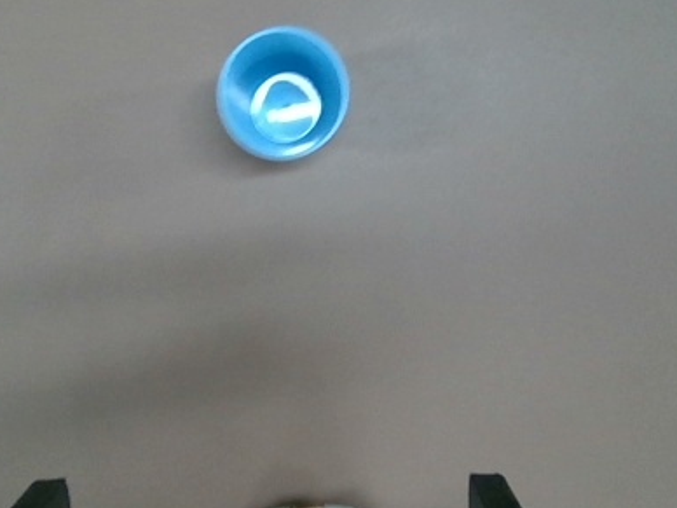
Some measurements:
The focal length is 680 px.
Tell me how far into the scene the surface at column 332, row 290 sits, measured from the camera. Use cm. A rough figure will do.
55 centimeters or so.

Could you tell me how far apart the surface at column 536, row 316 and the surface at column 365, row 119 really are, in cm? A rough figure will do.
Estimated: 22 centimeters.

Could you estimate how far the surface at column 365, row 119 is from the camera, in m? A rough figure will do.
It's 0.54 meters away.

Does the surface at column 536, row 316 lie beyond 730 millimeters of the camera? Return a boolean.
false

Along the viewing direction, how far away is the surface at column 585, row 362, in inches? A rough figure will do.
I'd estimate 23 inches.

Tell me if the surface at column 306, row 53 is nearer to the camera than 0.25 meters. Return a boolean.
false

